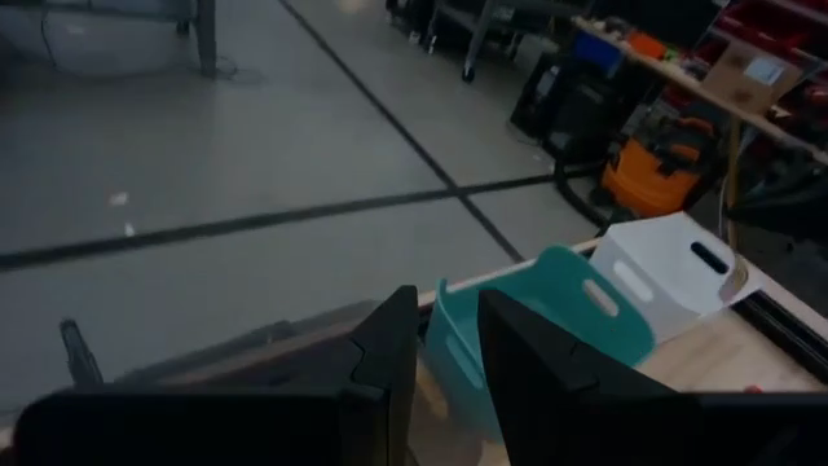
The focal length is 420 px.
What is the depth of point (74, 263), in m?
1.264
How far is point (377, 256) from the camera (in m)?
1.685
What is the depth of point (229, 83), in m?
2.353
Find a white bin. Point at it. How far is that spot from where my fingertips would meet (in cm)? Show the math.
Where the fingertips would meet: pixel (455, 310), depth ~ 11.0 cm
White bin: pixel (634, 263), depth ~ 48.2 cm
Ahead = object depth - fingertip depth = 48.2 - 11.0 = 37.2 cm
Right of the fingertips ~ 24.2 cm
Down from the fingertips ~ 1.1 cm
Total distance = sqrt(ahead**2 + right**2 + down**2) = sqrt(37.2**2 + 24.2**2 + 1.1**2) = 44.4 cm
